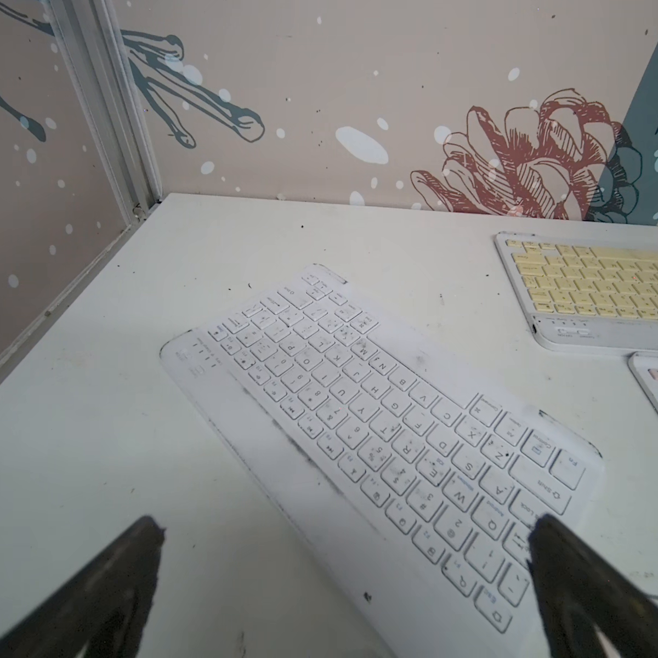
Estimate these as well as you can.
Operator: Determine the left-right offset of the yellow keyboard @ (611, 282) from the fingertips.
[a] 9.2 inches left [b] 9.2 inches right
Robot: [b]
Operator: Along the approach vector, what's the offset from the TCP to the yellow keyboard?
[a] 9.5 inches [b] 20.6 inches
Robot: [a]
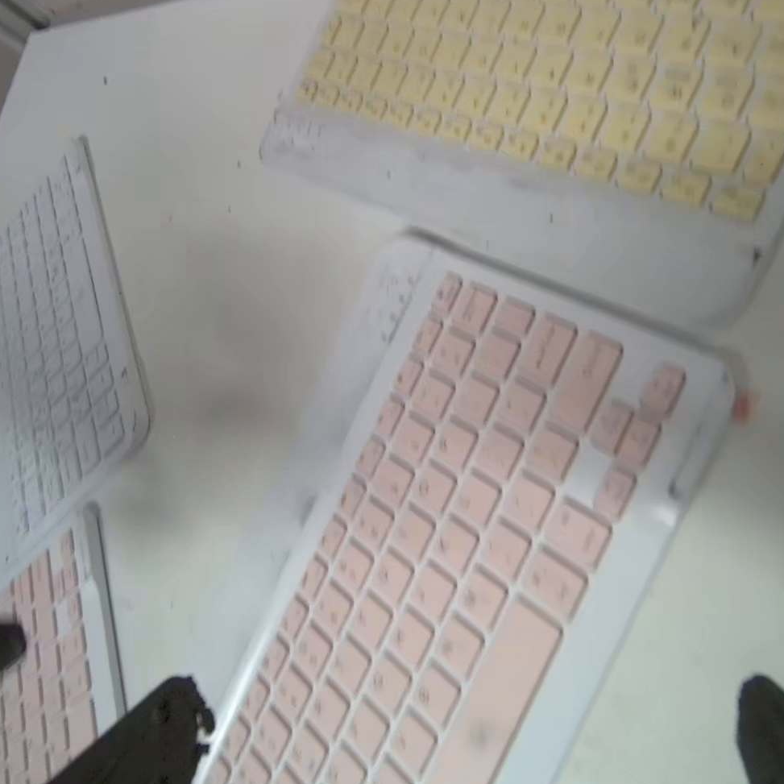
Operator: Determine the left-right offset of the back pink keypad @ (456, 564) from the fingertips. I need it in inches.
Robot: 0.2 inches left
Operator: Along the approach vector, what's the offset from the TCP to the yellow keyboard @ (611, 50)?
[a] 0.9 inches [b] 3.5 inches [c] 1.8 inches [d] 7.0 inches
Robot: [d]
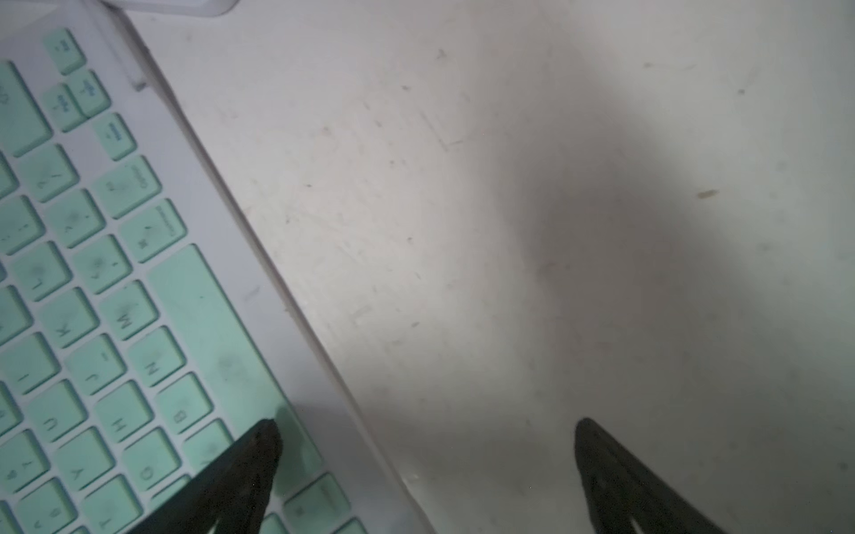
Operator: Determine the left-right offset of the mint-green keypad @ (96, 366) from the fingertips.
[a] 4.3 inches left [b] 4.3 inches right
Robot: [a]
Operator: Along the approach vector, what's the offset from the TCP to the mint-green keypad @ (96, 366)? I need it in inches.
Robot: 0.5 inches
